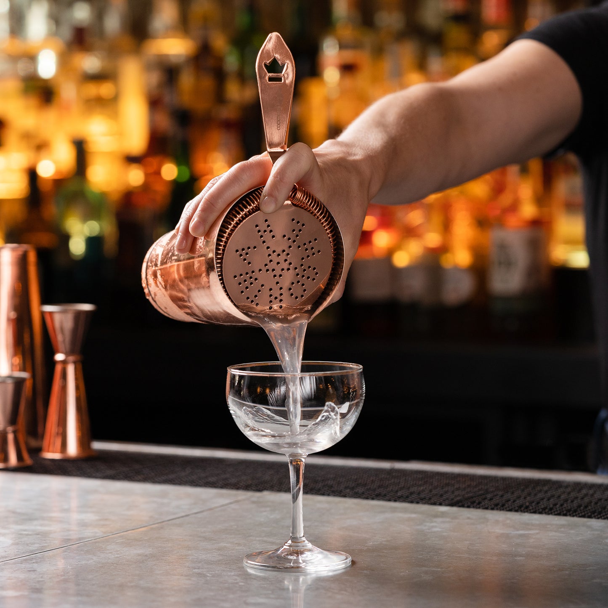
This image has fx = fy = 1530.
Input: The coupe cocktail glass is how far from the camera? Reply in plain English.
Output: The camera is 41.0 inches from the coupe cocktail glass.
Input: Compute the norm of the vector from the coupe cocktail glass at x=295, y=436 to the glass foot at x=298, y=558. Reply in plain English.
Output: Looks like 3.3 inches.
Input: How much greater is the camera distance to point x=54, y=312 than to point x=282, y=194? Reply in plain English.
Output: 15.2 inches.
